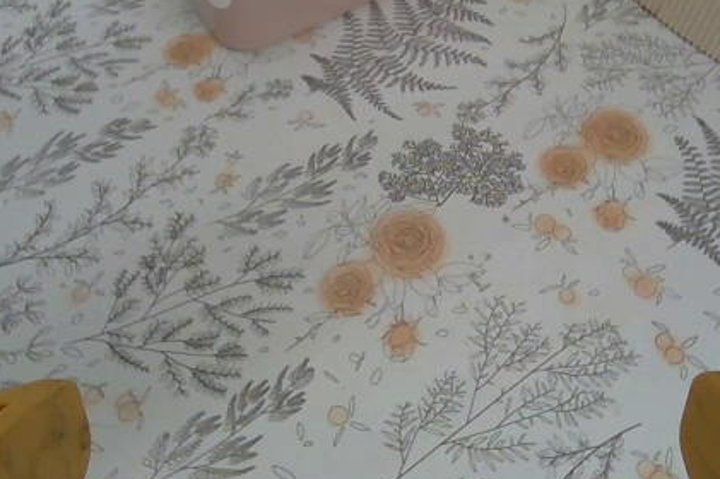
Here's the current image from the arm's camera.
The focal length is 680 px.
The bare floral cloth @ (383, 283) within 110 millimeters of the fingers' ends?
No
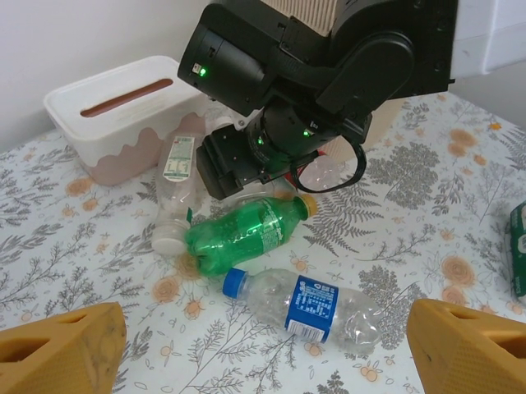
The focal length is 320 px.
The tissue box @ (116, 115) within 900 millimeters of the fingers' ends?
Yes
